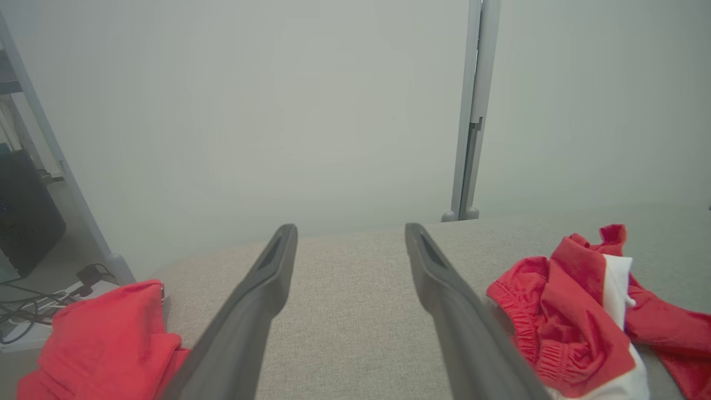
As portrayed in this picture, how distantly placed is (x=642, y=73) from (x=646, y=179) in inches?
13.76

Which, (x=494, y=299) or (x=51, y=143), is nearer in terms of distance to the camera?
(x=494, y=299)

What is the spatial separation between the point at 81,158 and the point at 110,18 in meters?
0.315

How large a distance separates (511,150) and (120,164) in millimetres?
994

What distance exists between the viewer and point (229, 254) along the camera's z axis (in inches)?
18.17

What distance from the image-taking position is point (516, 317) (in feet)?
0.783

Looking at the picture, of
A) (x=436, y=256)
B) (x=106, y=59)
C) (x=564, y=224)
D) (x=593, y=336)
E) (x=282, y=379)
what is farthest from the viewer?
(x=106, y=59)

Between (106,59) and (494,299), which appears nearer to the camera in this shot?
(494,299)

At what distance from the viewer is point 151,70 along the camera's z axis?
1.820 ft

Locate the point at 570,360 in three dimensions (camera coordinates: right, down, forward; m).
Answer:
(0.139, 0.097, 0.171)

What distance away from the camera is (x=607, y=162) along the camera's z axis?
0.796 meters

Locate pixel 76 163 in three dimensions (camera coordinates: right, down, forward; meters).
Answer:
(-0.646, -0.113, 0.602)

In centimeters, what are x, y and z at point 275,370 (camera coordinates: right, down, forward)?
(-7.6, 15.0, 25.4)

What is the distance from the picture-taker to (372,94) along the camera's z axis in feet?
2.110

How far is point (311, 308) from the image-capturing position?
1.050ft

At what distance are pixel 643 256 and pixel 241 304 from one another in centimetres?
52.0

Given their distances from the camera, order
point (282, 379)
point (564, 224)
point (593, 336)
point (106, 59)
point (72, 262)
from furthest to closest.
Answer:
point (72, 262)
point (106, 59)
point (564, 224)
point (282, 379)
point (593, 336)

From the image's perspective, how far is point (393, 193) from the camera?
758mm

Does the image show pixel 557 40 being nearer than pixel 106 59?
No

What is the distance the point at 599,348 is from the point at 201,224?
0.788 meters

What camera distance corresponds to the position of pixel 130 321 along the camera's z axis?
25.6 cm

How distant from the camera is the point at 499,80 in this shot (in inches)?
26.33

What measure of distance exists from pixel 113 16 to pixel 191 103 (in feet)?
0.668
